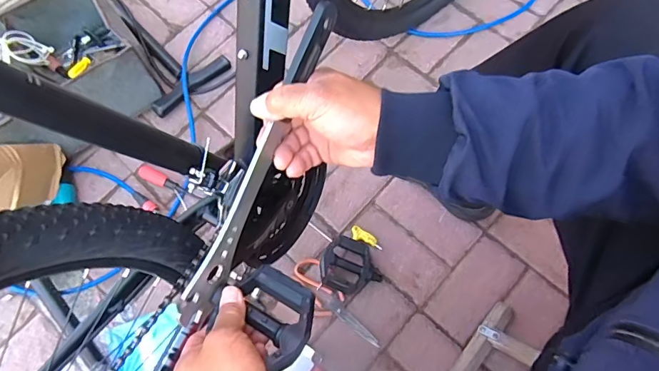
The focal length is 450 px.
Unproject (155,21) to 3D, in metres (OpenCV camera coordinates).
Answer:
(-0.407, -0.384, 1.015)

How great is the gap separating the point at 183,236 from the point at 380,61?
675 millimetres

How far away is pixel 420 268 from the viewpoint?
870 mm

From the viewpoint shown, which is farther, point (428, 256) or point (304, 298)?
point (428, 256)

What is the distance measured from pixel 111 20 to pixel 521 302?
3.092 feet

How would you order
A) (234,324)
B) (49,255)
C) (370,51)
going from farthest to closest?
(370,51)
(234,324)
(49,255)

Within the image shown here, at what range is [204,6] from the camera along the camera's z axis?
1.041m

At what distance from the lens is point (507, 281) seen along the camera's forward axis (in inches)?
34.29

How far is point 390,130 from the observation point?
37.5 cm

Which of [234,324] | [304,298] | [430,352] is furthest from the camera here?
[430,352]

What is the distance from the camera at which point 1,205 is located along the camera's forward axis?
0.710 metres

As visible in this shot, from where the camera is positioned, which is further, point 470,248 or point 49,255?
point 470,248

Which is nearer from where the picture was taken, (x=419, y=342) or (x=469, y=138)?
(x=469, y=138)

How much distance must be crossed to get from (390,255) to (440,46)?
493 mm

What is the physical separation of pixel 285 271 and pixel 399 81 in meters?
0.484

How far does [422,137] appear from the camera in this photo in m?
0.371

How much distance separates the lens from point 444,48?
1.031 m

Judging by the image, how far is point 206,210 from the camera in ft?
1.902

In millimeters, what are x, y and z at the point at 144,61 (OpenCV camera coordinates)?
(-360, -241, 846)

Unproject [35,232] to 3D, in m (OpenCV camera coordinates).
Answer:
(-0.228, 0.037, 0.334)

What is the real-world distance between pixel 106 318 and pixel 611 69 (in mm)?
581

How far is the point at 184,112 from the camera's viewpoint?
36.99 inches

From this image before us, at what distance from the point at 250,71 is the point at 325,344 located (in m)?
0.530
